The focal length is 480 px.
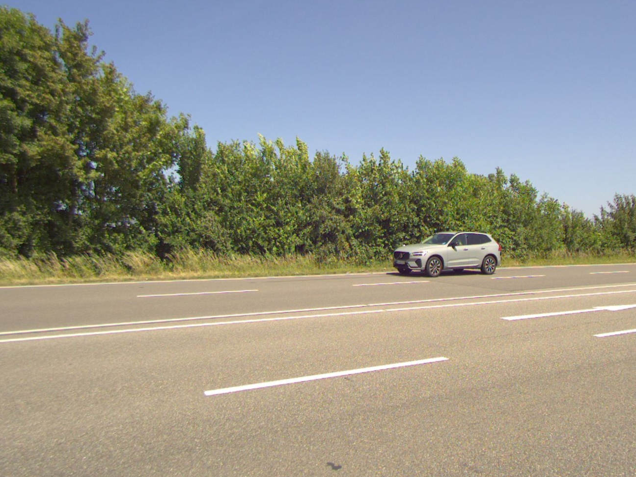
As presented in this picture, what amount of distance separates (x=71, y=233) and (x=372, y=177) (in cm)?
1432

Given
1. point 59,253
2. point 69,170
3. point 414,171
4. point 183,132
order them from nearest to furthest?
point 69,170, point 59,253, point 183,132, point 414,171

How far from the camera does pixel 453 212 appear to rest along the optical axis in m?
26.2

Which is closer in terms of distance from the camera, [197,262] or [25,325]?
[25,325]

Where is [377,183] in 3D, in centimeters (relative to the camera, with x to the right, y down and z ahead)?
(310, -270, 2467)

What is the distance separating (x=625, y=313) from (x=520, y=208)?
2211cm

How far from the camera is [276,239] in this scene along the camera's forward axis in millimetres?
21734

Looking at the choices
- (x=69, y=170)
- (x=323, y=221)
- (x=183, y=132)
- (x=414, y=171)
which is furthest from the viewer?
(x=414, y=171)

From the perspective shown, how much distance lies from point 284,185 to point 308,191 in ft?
6.02

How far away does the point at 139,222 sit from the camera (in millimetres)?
21287

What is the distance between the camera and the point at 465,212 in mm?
26443

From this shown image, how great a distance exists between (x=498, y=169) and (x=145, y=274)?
25.0 metres

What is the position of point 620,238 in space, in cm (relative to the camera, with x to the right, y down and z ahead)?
(2249, 0, 3458)

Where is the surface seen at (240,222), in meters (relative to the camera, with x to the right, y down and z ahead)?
(-3.33, -0.65, 21.20)

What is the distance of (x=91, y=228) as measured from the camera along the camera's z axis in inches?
743

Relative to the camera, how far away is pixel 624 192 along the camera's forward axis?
35.4 m

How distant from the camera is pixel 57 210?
19564mm

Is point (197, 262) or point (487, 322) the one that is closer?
point (487, 322)

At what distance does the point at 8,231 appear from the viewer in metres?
17.5

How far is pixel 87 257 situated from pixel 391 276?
1147 cm

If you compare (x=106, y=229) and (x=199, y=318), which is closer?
(x=199, y=318)

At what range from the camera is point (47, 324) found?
7.84 metres

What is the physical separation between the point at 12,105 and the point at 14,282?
7701 mm
